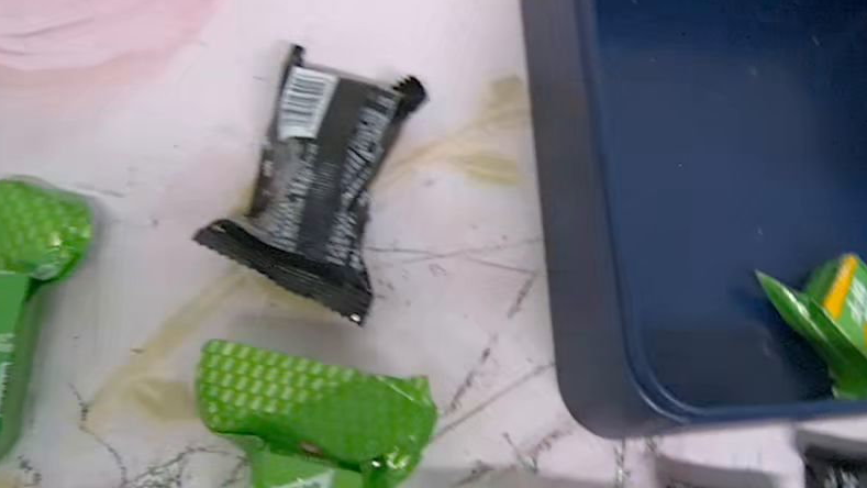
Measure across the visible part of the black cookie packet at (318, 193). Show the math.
Physical size ≈ 6.7 cm
Endpoints: (276, 283), (372, 84)
Size in the image = sqrt((372 - 276)^2 + (283 - 84)^2) = 221 px
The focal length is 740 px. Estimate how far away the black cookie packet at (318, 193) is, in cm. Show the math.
Distance from the camera = focal length * physical size / size in the image = 740 * 6.7 / 221 = 22.4 cm
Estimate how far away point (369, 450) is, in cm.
21.2
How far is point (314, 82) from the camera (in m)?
0.240
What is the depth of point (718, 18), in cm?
32.4
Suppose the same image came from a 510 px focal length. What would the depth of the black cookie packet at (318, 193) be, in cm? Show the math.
Distance from the camera = focal length * physical size / size in the image = 510 * 6.7 / 221 = 15.5 cm
